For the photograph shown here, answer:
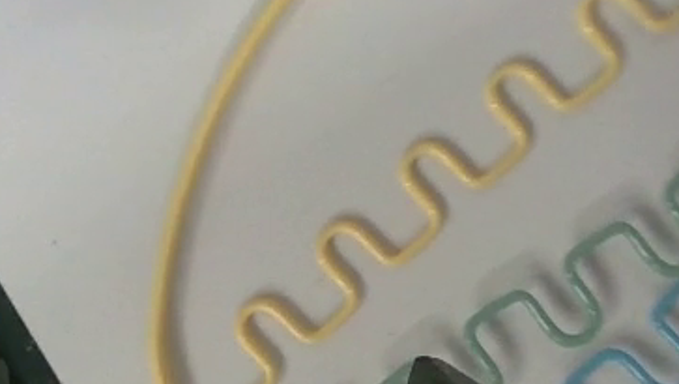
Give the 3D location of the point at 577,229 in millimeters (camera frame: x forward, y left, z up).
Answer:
(347, -95, -16)

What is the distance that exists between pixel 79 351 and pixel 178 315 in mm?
48

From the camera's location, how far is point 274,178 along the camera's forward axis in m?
0.346

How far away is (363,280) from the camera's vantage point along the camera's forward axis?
0.344 m

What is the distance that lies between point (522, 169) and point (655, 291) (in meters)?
0.072

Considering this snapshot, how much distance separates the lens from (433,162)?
348 millimetres

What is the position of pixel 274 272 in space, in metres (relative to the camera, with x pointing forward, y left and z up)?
(0.343, 0.029, -0.035)

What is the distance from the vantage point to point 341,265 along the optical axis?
1.129 ft

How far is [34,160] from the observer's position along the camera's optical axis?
1.133 ft

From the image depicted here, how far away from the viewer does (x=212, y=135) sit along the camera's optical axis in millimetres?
347

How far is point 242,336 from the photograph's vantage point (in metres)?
0.338

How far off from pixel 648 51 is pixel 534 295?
10.7 cm

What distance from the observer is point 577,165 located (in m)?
0.349

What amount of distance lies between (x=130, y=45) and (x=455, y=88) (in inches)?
5.49

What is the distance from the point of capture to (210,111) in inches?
13.60

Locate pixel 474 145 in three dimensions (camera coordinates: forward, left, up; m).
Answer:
(0.349, -0.054, 0.018)

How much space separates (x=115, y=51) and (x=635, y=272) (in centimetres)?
23.6

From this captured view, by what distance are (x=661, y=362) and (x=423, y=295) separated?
9.8 centimetres
